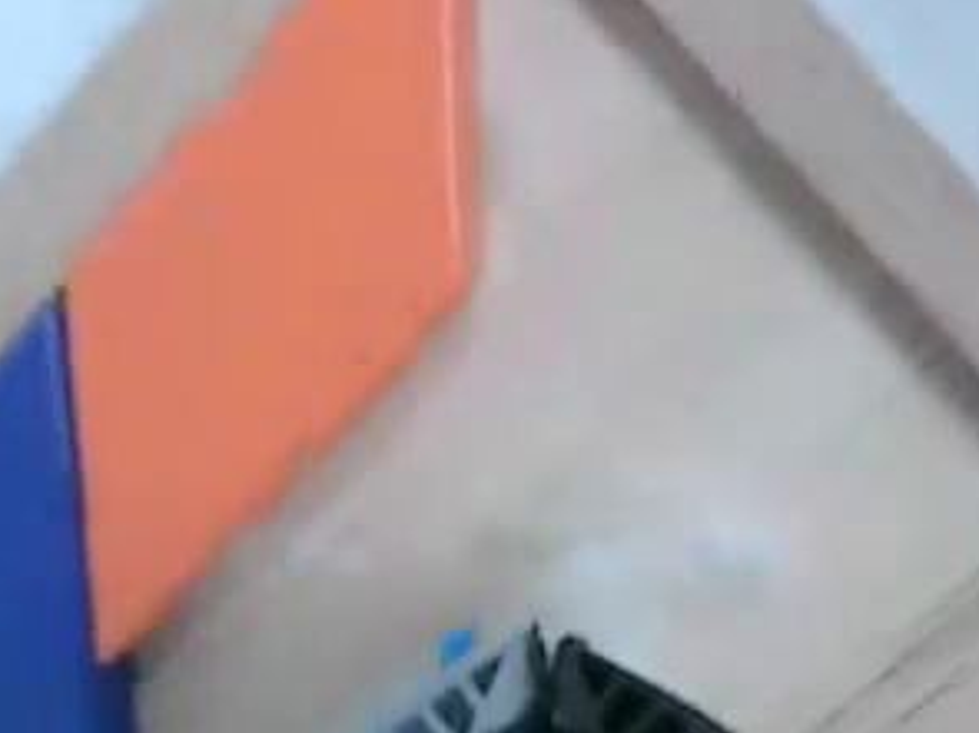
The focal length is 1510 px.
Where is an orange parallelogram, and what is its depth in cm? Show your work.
Location: (273, 276)
Endpoints: (166, 160), (402, 364)
Size in pixels = √((402 − 166)² + (364 − 160)²) = 312 px
Actual size ≈ 2.5 cm
Distance from the camera = focal length × actual size / size in pixels = 1510 × 2.5 / 312 = 12.1 cm
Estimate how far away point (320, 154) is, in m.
0.120
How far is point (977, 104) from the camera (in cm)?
12.1
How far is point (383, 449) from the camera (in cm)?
13.0
